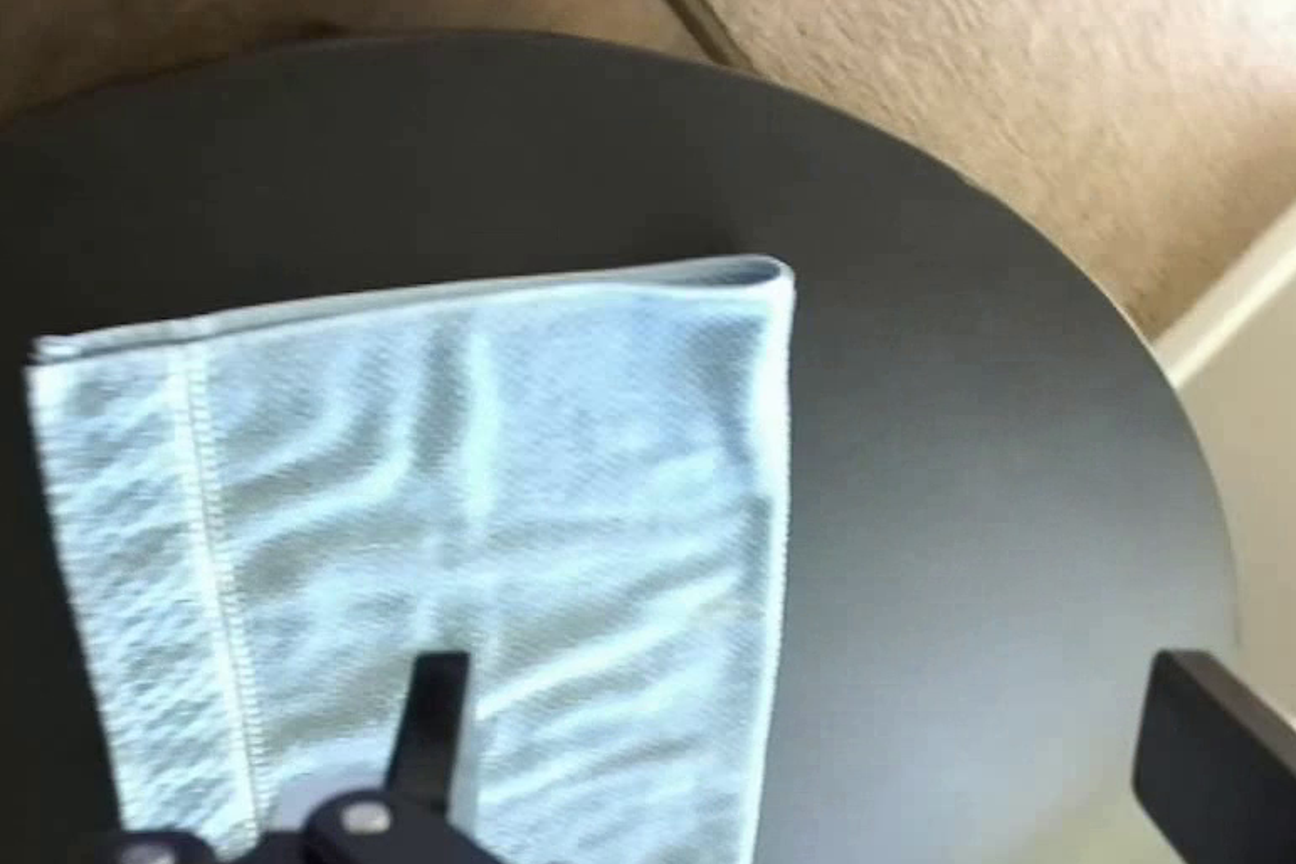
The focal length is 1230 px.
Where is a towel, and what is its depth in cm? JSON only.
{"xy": [454, 466], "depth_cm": 55.5}
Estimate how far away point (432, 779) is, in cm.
12.7
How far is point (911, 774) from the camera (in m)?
0.748
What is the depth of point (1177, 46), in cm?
145.4
